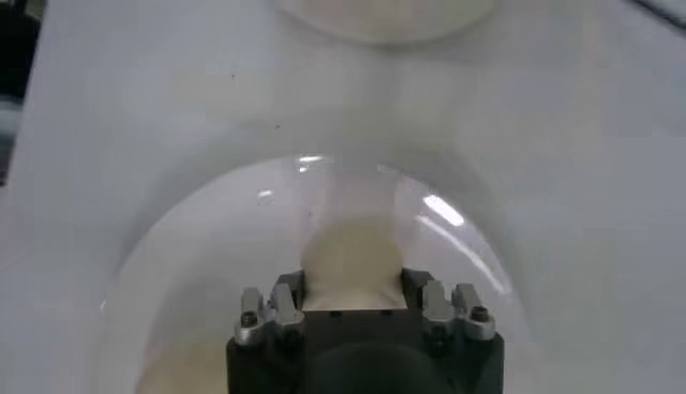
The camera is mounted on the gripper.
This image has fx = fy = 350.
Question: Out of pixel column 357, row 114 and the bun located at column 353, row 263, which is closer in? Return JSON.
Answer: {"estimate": "bun located at column 353, row 263"}

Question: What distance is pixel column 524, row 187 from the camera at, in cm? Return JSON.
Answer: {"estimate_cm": 30.1}

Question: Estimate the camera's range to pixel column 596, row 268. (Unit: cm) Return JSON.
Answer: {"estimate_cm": 29.7}

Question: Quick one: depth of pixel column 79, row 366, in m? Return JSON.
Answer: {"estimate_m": 0.260}

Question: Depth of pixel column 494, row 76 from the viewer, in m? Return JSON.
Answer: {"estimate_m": 0.312}

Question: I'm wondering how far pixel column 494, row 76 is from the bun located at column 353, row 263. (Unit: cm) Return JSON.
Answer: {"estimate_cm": 21.6}

